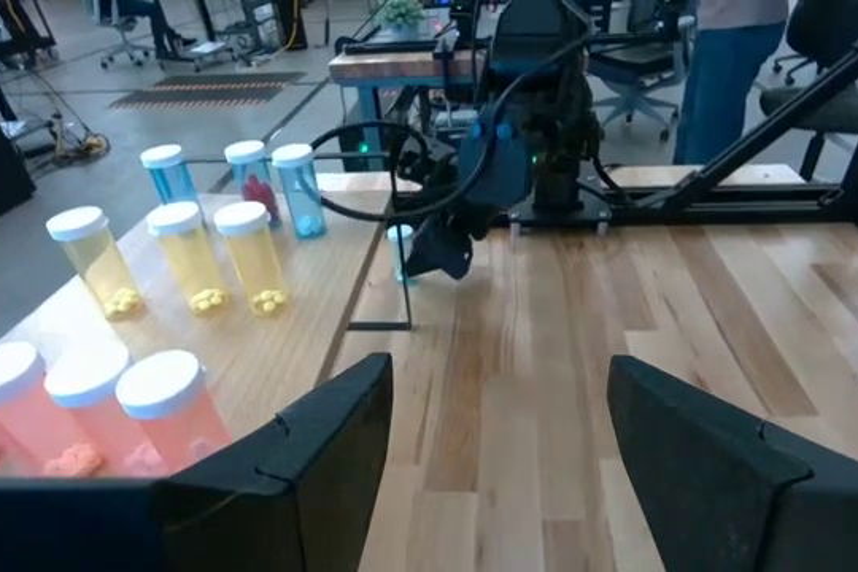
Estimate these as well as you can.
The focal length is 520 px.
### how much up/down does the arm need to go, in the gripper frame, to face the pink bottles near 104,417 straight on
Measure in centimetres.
Down 4.8 centimeters.

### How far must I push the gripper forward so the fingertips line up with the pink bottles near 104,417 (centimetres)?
5.7 centimeters.

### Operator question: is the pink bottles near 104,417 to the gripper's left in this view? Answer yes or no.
Yes.

